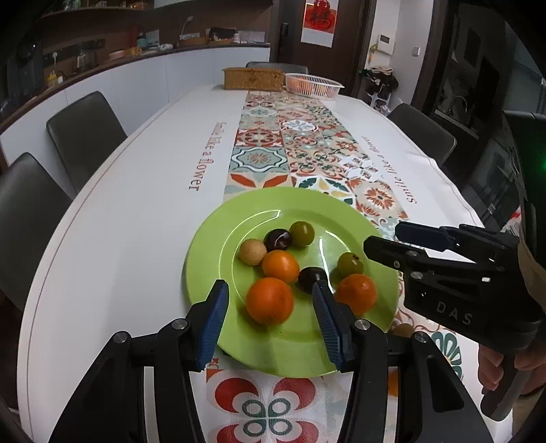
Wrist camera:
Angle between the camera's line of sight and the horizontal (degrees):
47
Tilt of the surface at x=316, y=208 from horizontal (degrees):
17
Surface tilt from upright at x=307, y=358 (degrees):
73
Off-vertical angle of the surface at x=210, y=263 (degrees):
73
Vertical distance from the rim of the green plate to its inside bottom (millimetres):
16
